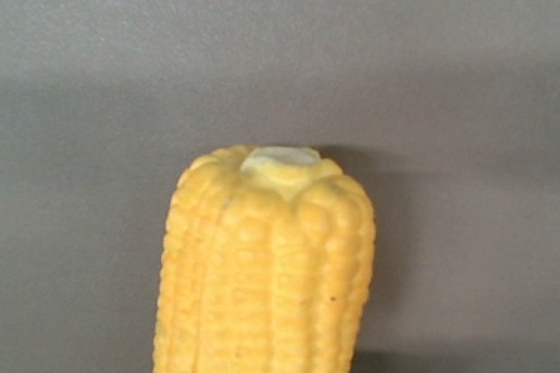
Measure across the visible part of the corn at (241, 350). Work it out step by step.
Actual size: about 4.8 cm
Opposite edges: (155, 343), (351, 361)
Size in pixels = sqrt((351 - 155)^2 + (361 - 343)^2) = 197 px
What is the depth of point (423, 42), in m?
0.14
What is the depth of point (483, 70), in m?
0.14
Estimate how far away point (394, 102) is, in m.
0.15
